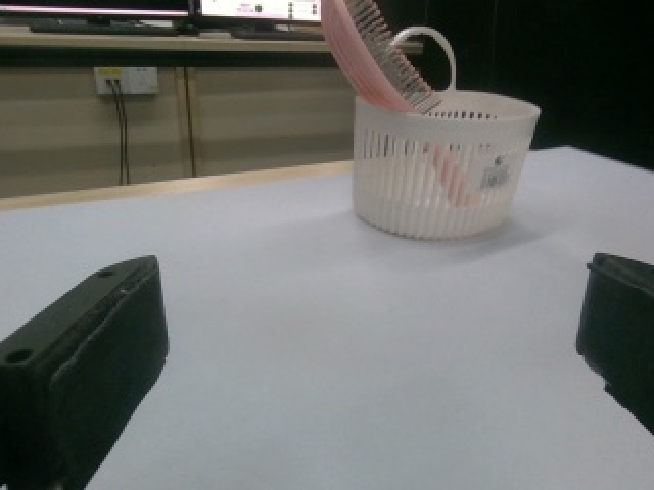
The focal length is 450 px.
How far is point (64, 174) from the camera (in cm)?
132.2
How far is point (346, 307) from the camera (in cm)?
27.9
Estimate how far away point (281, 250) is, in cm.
33.8
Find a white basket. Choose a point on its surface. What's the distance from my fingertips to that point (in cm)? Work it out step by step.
Where the fingertips would meet: pixel (365, 274), depth ≈ 11.4 cm
White basket: pixel (440, 160), depth ≈ 32.7 cm
Forward = object depth − fingertip depth = 32.7 − 11.4 = 21.3 cm
Right of the fingertips ≈ 7.3 cm
Down from the fingertips ≈ -7.0 cm
Total distance = √(forward² + right² + down²) = √(21.3² + 7.3² + (-7.0)²) = 23.6 cm
